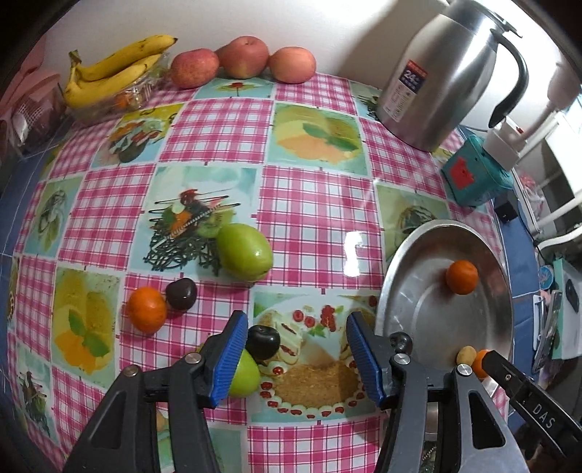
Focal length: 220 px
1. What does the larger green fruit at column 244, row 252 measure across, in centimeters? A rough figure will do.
I'd put it at 4 centimeters.
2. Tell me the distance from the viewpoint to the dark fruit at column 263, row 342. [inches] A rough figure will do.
Approximately 6 inches.
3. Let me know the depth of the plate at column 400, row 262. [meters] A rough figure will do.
Estimated at 0.17 meters.
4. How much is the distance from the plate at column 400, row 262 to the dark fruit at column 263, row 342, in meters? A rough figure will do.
Looks like 0.13 meters.
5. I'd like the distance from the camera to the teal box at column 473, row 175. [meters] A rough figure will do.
Looks like 0.21 meters.
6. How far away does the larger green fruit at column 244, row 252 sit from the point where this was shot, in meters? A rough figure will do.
0.16 meters or so.
